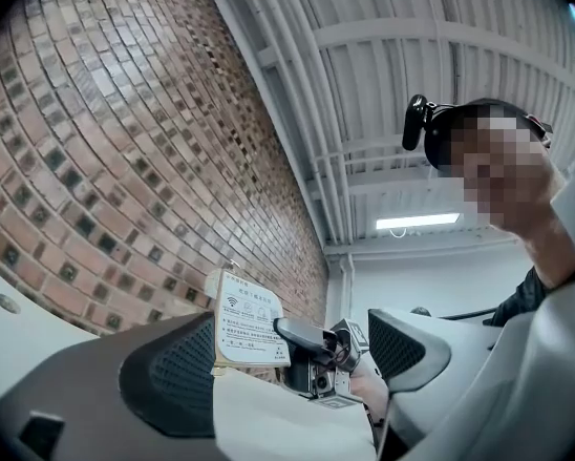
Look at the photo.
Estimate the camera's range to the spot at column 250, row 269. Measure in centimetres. 88.8 cm
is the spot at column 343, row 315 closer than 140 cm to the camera No
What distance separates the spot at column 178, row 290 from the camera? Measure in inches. 19.3 in
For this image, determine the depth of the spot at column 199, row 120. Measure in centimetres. 58.2 cm
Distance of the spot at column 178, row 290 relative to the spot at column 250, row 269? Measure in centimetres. 43.5 cm
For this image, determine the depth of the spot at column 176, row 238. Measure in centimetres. 50.5 cm
